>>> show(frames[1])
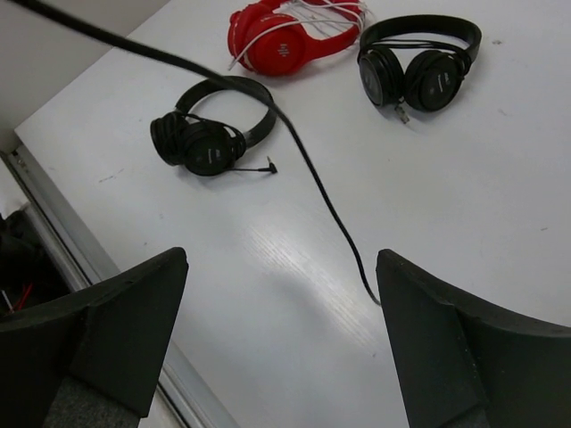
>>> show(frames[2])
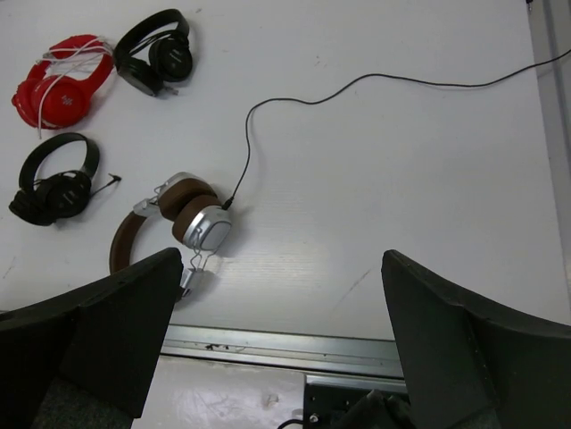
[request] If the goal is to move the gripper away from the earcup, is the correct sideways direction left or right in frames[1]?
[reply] Left
